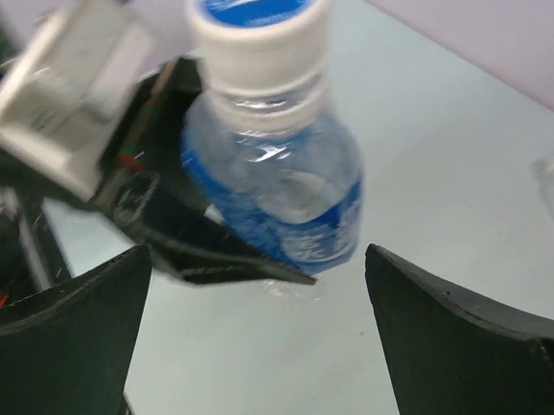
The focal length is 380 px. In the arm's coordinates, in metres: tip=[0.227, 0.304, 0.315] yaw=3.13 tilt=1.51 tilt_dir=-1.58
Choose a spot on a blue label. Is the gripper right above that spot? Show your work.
Blue label: pixel (241, 2)
Going straight down, the gripper lands at: (256, 252)
Offset right in the picture ≈ 0.006 m (as if seen from straight overhead; perspective puts the point's pixel left of the landing spot)
Offset up in the picture ≈ 0.007 m
Picture right, in the arm's axes = (cos(yaw), sin(yaw)) = (cos(3.13), sin(3.13)) = (-1.000, 0.012)
Picture up, in the arm's axes = (-sin(yaw), cos(yaw)) = (-0.012, -1.000)
Move = offset right × picture right + offset up × picture up = 0.006 × (-1.000, 0.012) + 0.007 × (-0.012, -1.000) = (-0.006, -0.007) m
Goal = tip + move = (0.227, 0.304) + (-0.006, -0.007) = (0.221, 0.297) m
Distance to move = √((-0.006)² + (-0.007)²) = 0.009 m
Lined up (within 0.02 m)? 0.009 < 0.02, so yes
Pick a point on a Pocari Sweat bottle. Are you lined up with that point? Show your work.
Pocari Sweat bottle: pixel (270, 154)
Going straight down, the gripper lands at: (256, 252)
Offset right in the picture ≈ 0.010 m
Offset up in the picture ≈ 0.002 m
Picture right, in the arm's axes = (cos(yaw), sin(yaw)) = (cos(3.13), sin(3.13)) = (-1.000, 0.012)
Picture up, in the arm's axes = (-sin(yaw), cos(yaw)) = (-0.012, -1.000)
Move = offset right × picture right + offset up × picture up = 0.010 × (-1.000, 0.012) + 0.002 × (-0.012, -1.000) = (-0.010, -0.002) m
Goal = tip + move = (0.227, 0.304) + (-0.010, -0.002) = (0.217, 0.302) m
Distance to move = √((-0.010)² + (-0.002)²) = 0.010 m
Lined up (within 0.02 m)? 0.010 < 0.02, so yes
